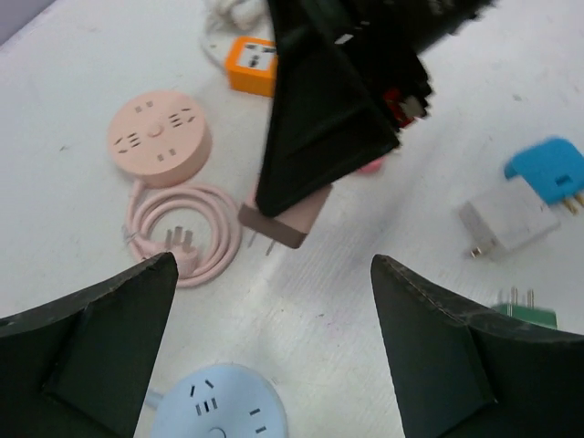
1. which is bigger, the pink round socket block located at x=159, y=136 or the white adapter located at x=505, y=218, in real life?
The pink round socket block
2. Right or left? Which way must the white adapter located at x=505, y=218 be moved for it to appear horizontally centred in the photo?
Left
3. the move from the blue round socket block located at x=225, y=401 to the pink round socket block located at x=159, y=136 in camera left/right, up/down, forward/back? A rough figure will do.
80 millimetres to the left, 219 millimetres up, 87 millimetres forward
